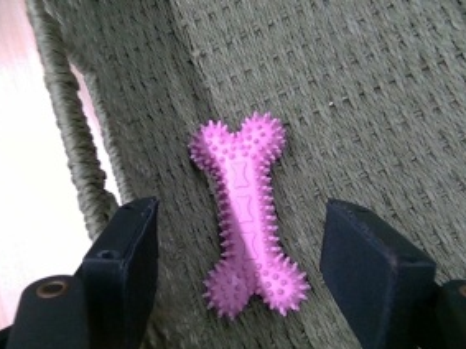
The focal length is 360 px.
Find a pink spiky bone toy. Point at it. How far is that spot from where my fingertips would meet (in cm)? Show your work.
Where the fingertips would meet: pixel (233, 218), depth ≈ 11.2 cm
Pink spiky bone toy: pixel (247, 219), depth ≈ 20.1 cm
Forward = object depth - fingertip depth = 20.1 - 11.2 = 8.9 cm
Right of the fingertips ≈ 1.5 cm
Down from the fingertips ≈ 0.6 cm
Distance = √(forward² + right² + down²) = √(8.9² + 1.5² + 0.6²) = 9.0 cm
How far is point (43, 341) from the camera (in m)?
0.054
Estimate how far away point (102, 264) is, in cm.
7.0
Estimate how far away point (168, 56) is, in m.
0.259
